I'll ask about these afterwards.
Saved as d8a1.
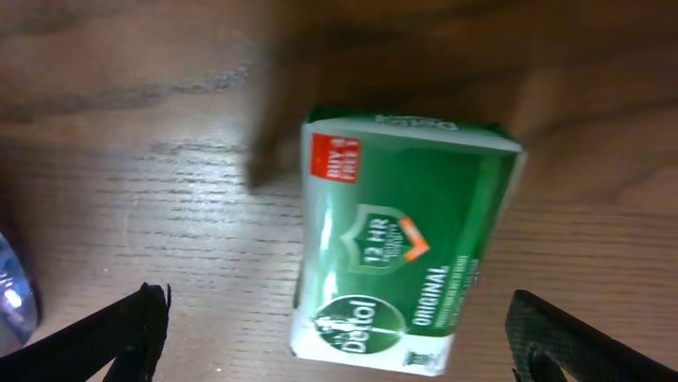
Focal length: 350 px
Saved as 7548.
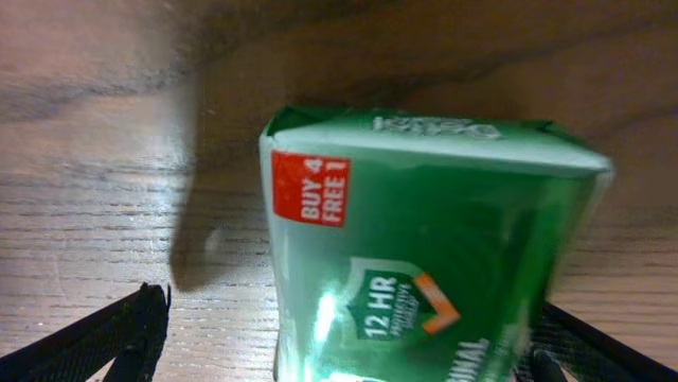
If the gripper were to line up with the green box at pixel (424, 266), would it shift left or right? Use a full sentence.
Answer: To grasp the green box at pixel (424, 266), the jaws have to slide right.
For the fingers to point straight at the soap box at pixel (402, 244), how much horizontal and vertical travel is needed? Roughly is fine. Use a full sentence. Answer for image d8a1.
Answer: The sideways and vertical offset from the gripper's axis to the soap box at pixel (402, 244) is 2 cm to the right and 2 cm up.
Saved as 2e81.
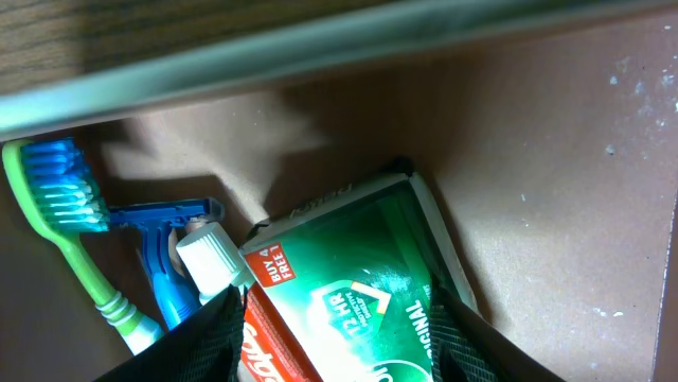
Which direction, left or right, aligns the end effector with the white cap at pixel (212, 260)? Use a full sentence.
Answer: The lateral correction needed for the white cap at pixel (212, 260) is to the left.
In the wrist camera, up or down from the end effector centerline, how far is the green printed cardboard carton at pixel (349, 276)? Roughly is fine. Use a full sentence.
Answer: The up/down offset of the green printed cardboard carton at pixel (349, 276) from the tool axis, in the gripper's own frame, is 1 cm up.
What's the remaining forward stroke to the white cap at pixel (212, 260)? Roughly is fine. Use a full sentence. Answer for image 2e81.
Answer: The fingertips would draw level with the white cap at pixel (212, 260) after a forward move of 2 cm.
